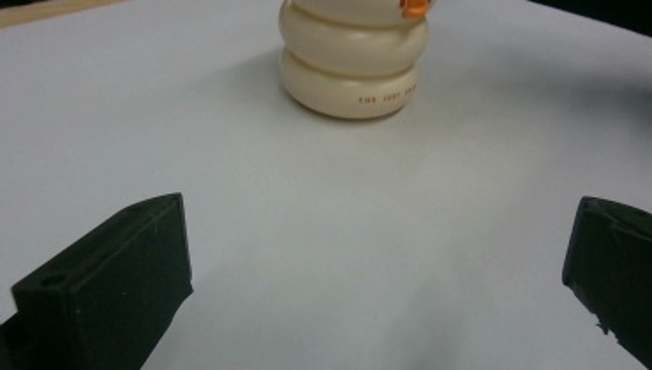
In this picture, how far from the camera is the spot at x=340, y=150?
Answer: The spot at x=340, y=150 sits about 0.250 metres away.
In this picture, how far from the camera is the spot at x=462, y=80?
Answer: The spot at x=462, y=80 sits about 0.337 metres away.
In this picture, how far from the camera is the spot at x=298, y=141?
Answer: The spot at x=298, y=141 sits about 0.253 metres away.
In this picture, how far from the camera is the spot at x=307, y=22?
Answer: The spot at x=307, y=22 sits about 0.234 metres away.
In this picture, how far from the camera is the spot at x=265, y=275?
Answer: The spot at x=265, y=275 sits about 0.178 metres away.
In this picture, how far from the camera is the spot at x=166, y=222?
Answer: The spot at x=166, y=222 sits about 0.081 metres away.
